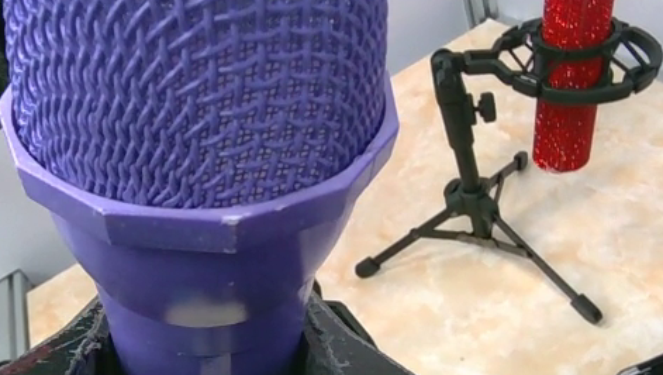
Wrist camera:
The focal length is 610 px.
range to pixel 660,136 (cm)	59.9
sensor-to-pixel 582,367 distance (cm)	45.4
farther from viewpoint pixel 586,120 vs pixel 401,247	pixel 401,247
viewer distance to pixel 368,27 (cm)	7.6
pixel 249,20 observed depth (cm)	6.6
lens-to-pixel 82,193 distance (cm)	7.2
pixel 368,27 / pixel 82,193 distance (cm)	4.1
